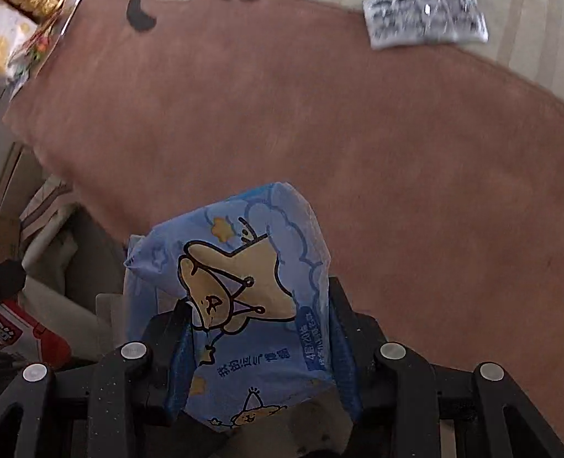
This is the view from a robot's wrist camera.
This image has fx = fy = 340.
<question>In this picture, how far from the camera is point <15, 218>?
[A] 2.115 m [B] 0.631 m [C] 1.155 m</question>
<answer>[B]</answer>
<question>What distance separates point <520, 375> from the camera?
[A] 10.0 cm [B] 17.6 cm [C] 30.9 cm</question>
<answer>[B]</answer>
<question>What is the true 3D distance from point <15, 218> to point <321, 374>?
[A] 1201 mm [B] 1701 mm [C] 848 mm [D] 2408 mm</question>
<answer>[C]</answer>
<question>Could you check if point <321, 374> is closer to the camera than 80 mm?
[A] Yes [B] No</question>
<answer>[B]</answer>
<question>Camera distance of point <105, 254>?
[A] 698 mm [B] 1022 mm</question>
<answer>[A]</answer>
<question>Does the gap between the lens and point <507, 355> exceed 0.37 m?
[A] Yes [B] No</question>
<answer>[B]</answer>
